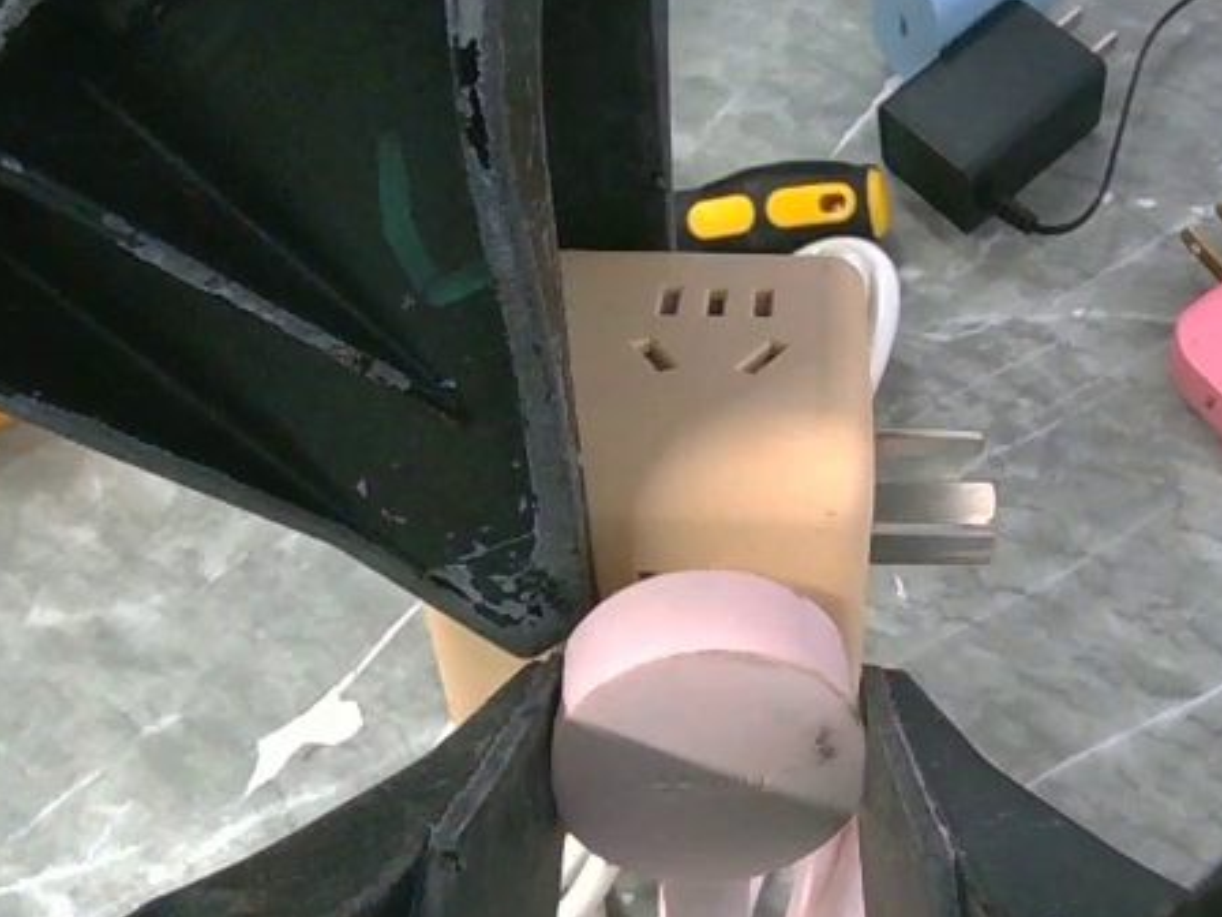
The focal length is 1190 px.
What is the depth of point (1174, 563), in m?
0.28
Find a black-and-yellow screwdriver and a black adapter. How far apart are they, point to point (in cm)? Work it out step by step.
Black-and-yellow screwdriver: at (786, 203), depth ≈ 30.0 cm
Black adapter: at (1002, 102), depth ≈ 29.6 cm
Offset in the image plane ≈ 5.9 cm
Depth offset = 30.0 − 29.6 = 0.4 cm
Total distance = √(offset in the image plane² + depth offset²) = √(5.9² + 0.4²) = 5.9 cm
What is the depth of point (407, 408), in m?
0.12
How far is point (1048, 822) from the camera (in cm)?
9.4
